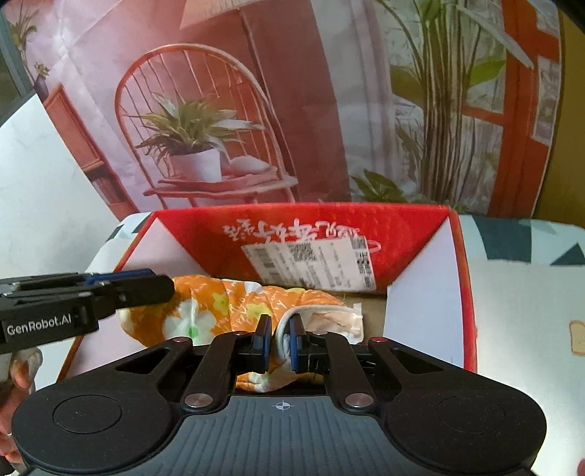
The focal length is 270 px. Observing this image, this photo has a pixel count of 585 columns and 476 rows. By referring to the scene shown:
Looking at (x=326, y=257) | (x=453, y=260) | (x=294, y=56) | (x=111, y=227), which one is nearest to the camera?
(x=453, y=260)

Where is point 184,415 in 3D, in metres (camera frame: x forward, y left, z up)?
(0.052, 0.022, -0.036)

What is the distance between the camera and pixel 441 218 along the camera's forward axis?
18.9cm

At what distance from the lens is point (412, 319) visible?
199 mm

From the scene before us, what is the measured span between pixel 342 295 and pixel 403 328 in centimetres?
10.2

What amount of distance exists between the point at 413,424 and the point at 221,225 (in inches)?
10.14

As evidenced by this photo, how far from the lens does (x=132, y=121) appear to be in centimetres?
53.3

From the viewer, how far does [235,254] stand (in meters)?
0.307

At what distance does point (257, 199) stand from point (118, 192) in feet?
1.686

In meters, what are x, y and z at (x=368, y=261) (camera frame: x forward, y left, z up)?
(0.250, -0.082, -0.005)

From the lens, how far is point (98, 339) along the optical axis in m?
0.221

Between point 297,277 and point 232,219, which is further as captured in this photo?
point 297,277

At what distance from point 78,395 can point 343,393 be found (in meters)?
0.066

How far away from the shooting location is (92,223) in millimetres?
1010

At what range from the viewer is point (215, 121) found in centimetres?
48.9

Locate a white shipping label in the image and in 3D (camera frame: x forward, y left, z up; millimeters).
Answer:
(311, 264), at (278, -30, -8)

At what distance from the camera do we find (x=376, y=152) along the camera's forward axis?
440mm

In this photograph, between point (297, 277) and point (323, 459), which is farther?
point (297, 277)

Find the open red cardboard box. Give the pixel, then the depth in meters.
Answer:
[420, 234], 0.208 meters

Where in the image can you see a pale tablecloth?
[523,300]
